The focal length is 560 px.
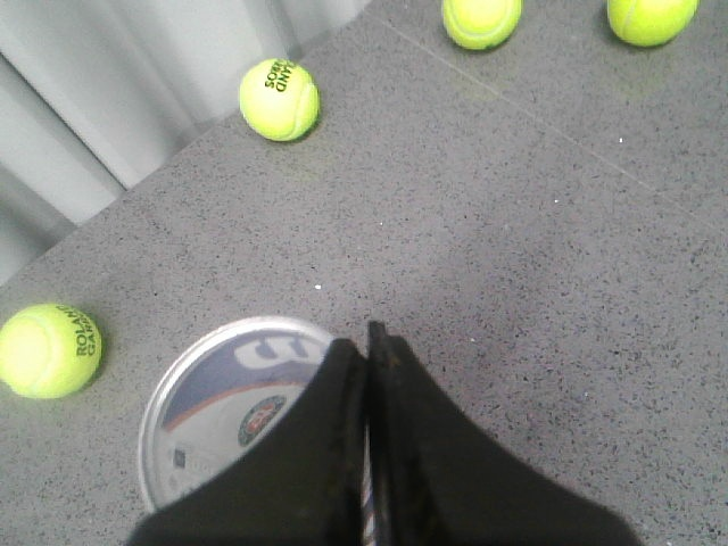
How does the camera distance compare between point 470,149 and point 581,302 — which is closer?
point 581,302

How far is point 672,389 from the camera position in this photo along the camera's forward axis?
0.349 meters

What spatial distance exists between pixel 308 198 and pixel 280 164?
50 millimetres

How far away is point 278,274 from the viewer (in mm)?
452

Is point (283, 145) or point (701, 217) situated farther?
point (283, 145)

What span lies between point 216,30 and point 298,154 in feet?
0.412

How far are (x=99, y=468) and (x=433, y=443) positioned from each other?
407mm

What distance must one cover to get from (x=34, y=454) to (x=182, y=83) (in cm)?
32.7

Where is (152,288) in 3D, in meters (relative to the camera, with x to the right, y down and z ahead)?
(-0.179, 0.034, 0.472)

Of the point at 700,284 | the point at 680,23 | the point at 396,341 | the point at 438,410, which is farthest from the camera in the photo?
the point at 680,23

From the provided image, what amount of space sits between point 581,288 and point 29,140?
42.7 centimetres

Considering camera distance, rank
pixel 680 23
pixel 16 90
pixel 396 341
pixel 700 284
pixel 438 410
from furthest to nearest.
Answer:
1. pixel 680 23
2. pixel 16 90
3. pixel 700 284
4. pixel 396 341
5. pixel 438 410

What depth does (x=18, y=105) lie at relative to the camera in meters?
0.409

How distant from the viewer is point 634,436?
342 millimetres

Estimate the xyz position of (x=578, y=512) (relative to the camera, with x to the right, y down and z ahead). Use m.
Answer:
(0.023, 0.028, 0.060)

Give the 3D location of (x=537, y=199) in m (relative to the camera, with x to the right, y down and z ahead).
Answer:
(0.133, -0.037, 0.432)

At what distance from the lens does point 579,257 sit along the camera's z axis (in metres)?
0.403

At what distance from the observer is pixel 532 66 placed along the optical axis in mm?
496

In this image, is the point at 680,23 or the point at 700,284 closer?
the point at 700,284

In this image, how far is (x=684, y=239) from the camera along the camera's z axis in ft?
1.287

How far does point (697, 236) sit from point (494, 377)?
0.174 m

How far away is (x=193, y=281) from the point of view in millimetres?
466

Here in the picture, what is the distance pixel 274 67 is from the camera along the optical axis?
1.554ft
